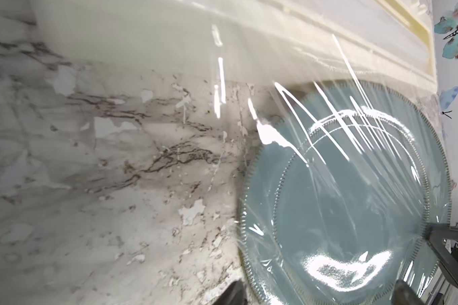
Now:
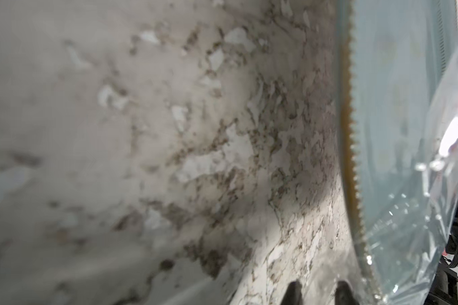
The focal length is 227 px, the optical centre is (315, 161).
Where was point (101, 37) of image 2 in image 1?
[166, 262]
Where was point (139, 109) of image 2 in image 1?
[180, 280]
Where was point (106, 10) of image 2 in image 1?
[167, 252]
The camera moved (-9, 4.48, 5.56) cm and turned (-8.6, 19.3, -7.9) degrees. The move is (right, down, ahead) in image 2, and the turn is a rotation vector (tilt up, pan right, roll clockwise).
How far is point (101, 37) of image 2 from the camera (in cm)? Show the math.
In image 1: (166, 262)
Lens distortion: small, but non-square pixels can throw off triangulation
Depth ≈ 4.5 cm
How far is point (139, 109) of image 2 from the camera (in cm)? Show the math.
In image 1: (180, 280)
Lens distortion: small, but non-square pixels can throw off triangulation
Depth ≈ 5.2 cm
